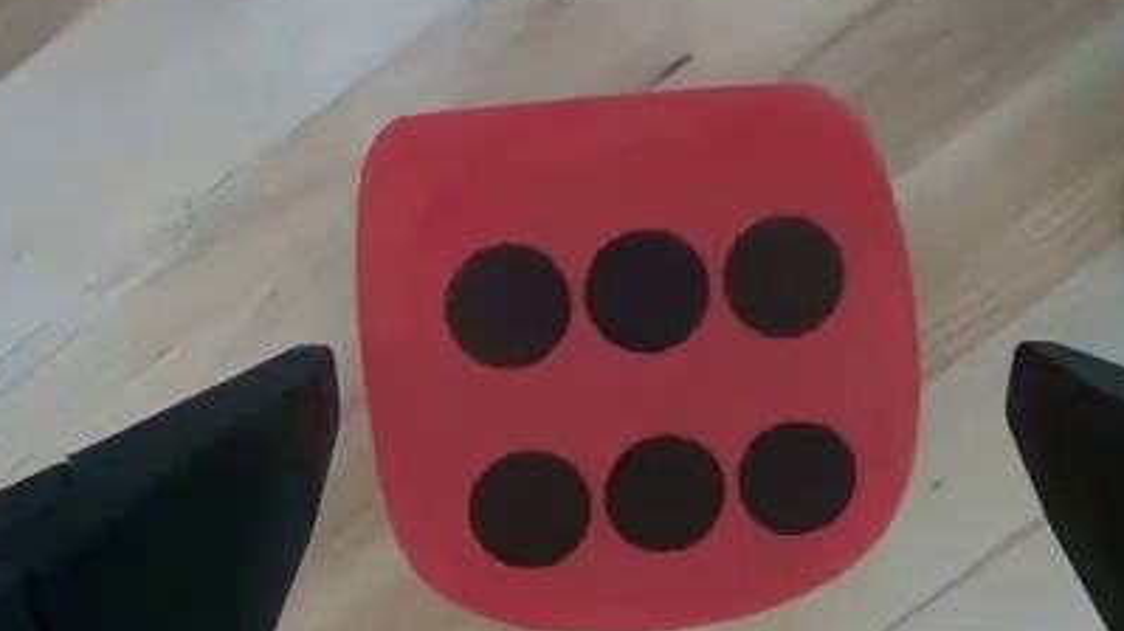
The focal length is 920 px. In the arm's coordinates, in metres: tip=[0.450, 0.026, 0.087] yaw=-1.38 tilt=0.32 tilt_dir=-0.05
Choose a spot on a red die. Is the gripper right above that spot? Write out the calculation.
Red die: pixel (635, 356)
Spot straight below the gripper: (669, 363)
Error right in the picture ≈ -0.005 m
Error up in the picture ≈ 0.001 m
Picture right, in the arm's axes = (cos(yaw), sin(yaw)) = (cos(-1.38), sin(-1.38)) = (0.190, -0.982)
Picture up, in the arm's axes = (-sin(yaw), cos(yaw)) = (0.982, 0.190)
Move = error right × picture right + error up × picture up = -0.005 × (0.190, -0.982) + 0.001 × (0.982, 0.190) = (0.000, 0.005) m
New position = tip + move = (0.450, 0.026) + (0.000, 0.005) = (0.450, 0.031) m
Distance to move = √(0.000² + 0.005²) = 0.005 m
Lined up (within 0.02 m)? 0.005 < 0.02, so yes
